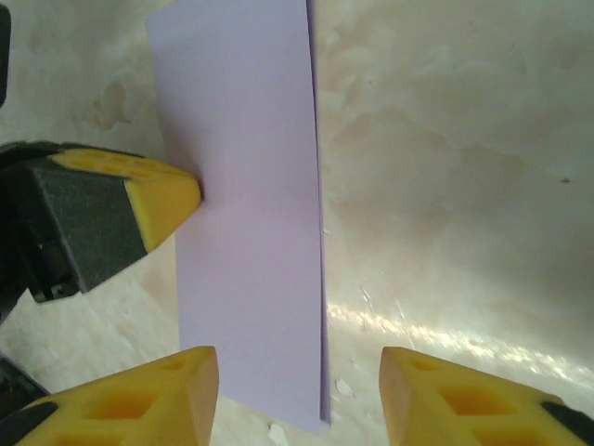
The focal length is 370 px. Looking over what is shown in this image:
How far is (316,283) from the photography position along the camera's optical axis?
15.7cm

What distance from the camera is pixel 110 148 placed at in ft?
0.775

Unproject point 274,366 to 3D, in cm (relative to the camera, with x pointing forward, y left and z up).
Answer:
(18.1, 1.1, -6.9)

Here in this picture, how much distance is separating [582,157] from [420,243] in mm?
51

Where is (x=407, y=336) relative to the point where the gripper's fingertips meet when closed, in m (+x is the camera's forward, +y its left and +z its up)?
(0.043, -0.041, -0.006)

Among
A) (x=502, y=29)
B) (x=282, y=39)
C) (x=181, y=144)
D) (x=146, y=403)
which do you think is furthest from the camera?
(x=181, y=144)

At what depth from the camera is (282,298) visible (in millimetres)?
170

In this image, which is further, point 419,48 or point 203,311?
point 203,311

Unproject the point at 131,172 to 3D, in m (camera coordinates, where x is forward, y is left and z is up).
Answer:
(0.168, 0.077, 0.025)

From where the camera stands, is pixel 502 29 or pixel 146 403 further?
pixel 502 29

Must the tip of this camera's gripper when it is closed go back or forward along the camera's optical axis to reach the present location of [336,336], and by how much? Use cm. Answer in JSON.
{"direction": "forward", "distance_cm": 6.2}

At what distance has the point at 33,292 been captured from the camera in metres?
0.162

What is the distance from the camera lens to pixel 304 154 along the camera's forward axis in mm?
149

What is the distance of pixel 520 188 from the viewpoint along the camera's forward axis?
10.7 centimetres

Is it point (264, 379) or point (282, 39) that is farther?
point (264, 379)

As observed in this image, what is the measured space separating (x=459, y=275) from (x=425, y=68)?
6.9 centimetres

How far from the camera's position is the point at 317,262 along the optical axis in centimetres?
15.5

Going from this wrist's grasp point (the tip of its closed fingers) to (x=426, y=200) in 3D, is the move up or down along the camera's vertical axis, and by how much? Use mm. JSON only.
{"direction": "up", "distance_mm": 44}

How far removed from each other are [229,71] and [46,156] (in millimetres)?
91

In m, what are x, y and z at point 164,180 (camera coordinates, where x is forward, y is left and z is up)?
(0.167, 0.061, 0.021)

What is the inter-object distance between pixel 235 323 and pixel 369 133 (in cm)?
12.0

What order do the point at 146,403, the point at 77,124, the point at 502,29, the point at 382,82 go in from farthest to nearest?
the point at 77,124 > the point at 382,82 > the point at 502,29 > the point at 146,403

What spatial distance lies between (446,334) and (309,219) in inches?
2.67

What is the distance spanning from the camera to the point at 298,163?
0.152 m

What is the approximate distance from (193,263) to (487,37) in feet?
0.555

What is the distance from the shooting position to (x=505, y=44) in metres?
0.103

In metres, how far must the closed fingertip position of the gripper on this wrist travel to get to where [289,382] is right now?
0.093
